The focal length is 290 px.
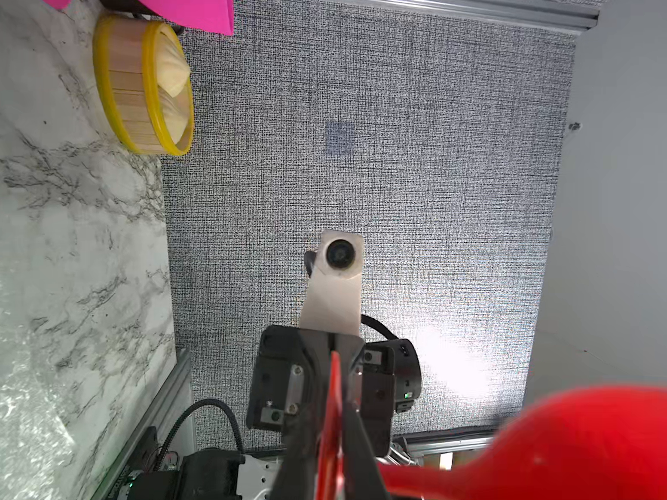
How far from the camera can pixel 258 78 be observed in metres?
0.589

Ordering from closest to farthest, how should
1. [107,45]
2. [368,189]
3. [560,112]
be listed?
[107,45] → [368,189] → [560,112]

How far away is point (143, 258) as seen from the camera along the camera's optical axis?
44.3 cm

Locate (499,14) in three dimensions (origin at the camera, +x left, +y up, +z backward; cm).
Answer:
(-36.4, 48.6, -65.3)

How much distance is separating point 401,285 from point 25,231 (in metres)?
0.662

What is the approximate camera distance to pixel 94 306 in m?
0.325

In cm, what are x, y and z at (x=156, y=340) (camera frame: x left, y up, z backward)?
(30.8, -14.7, -48.5)

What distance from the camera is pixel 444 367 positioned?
791mm

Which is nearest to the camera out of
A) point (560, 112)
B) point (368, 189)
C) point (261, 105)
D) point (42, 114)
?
point (42, 114)

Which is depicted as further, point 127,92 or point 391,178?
point 391,178

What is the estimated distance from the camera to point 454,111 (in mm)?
684

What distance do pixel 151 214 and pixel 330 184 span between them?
35.9cm

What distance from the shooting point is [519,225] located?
30.28 inches

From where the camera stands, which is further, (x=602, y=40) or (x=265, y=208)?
(x=602, y=40)

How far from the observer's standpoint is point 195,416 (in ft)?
2.202

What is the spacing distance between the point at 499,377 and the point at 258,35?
39.47 inches

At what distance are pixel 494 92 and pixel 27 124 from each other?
82.7cm

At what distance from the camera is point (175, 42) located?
396mm

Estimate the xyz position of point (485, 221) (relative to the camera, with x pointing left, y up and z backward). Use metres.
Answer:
(-0.384, 0.068, -0.746)

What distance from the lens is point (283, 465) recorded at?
67 mm

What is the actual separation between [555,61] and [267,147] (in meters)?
0.717

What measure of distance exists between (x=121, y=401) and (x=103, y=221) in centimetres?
22.9

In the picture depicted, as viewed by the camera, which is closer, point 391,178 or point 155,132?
point 155,132
